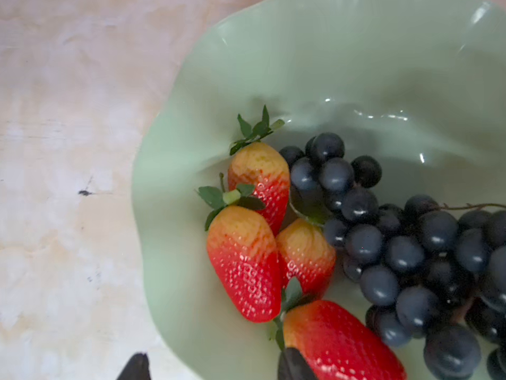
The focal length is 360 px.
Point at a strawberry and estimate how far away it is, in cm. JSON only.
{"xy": [307, 253], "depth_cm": 20.0}
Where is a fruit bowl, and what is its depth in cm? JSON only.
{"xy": [374, 56], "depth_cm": 20.4}
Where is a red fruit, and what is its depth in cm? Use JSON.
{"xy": [353, 364], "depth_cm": 16.8}
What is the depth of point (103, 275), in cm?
25.9
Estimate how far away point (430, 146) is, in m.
0.218
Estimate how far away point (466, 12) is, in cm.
17.6
